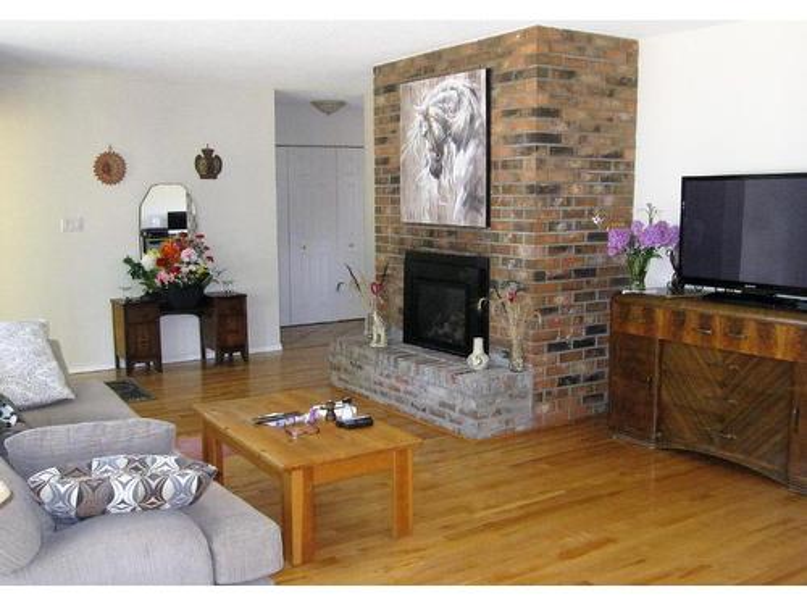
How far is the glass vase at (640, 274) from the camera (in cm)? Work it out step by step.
Opposite edges: (644, 253), (634, 290)
Real size ≈ 20.6 cm
Size in the image = √((644 − 634)² + (290 − 253)²) = 38 px
Focal length ≈ 860 px
Distance from the camera = focal length × real size ÷ size in the image = 860 × 20.6 ÷ 38 = 466.2 cm
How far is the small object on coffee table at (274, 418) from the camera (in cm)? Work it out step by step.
Opposite edges: (253, 422), (300, 413)
Real size ≈ 20.1 cm
Size in the image = √((300 − 253)² + (422 − 413)²) = 48 px
Distance from the camera = focal length × real size ÷ size in the image = 860 × 20.1 ÷ 48 = 360.1 cm
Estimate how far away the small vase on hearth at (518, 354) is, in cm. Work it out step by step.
Opposite edges: (515, 336), (518, 372)
Real size ≈ 20.1 cm
Size in the image = √((518 − 515)² + (372 − 336)²) = 36 px
Distance from the camera = focal length × real size ÷ size in the image = 860 × 20.1 ÷ 36 = 480.2 cm
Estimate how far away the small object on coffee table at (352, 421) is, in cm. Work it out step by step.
Opposite edges: (335, 424), (373, 420)
Real size ≈ 15.7 cm
Size in the image = √((373 − 335)² + (424 − 420)²) = 38 px
Distance from the camera = focal length × real size ÷ size in the image = 860 × 15.7 ÷ 38 = 355.3 cm
